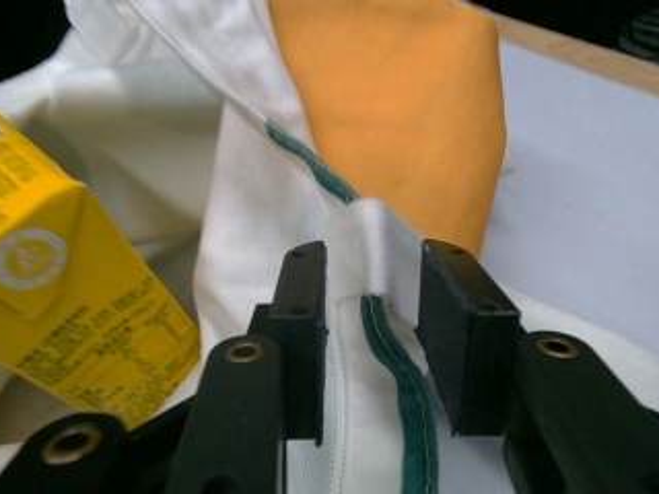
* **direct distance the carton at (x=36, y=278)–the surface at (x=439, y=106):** 13 cm
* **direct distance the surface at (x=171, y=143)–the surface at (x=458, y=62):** 11 cm
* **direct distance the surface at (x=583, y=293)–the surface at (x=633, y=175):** 8 cm
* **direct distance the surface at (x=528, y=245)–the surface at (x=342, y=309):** 14 cm
